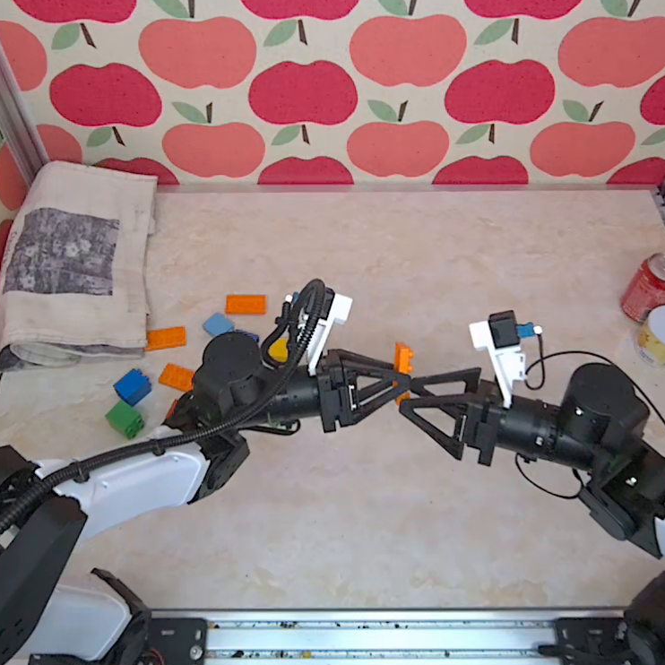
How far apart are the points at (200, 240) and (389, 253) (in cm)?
33.7
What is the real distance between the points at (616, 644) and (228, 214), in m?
0.863
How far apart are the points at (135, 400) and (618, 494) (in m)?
0.650
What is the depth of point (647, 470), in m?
0.616
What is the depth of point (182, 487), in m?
0.611
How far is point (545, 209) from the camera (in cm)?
121.5
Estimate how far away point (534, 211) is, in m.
1.212
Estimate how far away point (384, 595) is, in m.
0.793
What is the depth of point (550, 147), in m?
1.211
